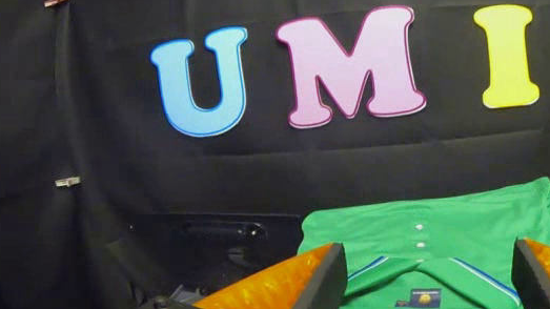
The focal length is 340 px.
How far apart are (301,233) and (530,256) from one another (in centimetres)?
49.9

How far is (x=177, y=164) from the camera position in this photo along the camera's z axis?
3.354 ft

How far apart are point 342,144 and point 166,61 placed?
57.6 centimetres

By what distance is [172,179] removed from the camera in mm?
1040

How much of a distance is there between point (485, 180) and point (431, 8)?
0.541 m

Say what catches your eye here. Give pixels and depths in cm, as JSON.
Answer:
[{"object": "green shirt", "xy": [474, 246], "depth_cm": 30.3}]

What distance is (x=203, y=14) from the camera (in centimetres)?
89.6

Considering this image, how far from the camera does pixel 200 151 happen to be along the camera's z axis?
988 mm

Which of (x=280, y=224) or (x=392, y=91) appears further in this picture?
(x=392, y=91)

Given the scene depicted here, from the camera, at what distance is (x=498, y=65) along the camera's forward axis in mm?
686

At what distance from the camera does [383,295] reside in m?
0.270

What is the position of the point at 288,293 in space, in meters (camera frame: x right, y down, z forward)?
(0.000, 0.056, 0.114)

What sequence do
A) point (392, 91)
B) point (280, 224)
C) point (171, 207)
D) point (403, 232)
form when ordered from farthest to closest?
point (171, 207) > point (392, 91) > point (280, 224) > point (403, 232)

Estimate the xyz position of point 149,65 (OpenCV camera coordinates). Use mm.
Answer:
(-405, -272, 980)

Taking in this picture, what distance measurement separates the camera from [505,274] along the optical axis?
243 mm

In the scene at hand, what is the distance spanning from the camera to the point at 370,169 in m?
0.862

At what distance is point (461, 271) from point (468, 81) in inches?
25.63

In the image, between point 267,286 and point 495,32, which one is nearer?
point 267,286
